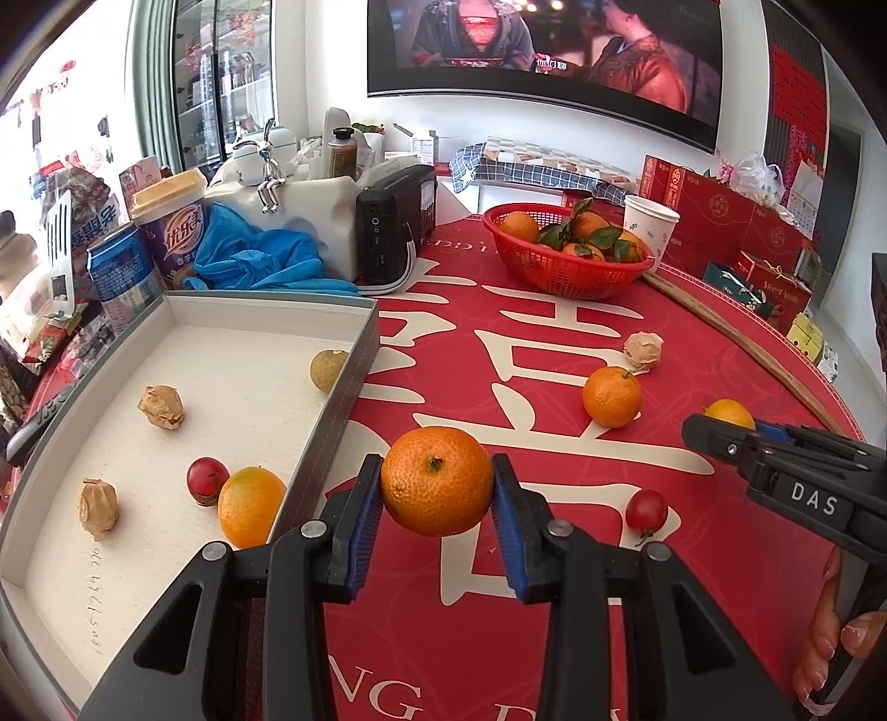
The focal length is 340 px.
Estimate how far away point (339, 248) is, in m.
0.262
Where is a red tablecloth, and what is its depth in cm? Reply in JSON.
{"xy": [499, 638], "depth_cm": 10.3}
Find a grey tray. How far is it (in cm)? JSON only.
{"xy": [355, 377], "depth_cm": 17.8}
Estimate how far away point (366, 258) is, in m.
0.268
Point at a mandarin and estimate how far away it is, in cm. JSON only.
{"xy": [437, 488], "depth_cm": 9.6}
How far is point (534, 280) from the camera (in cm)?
27.7
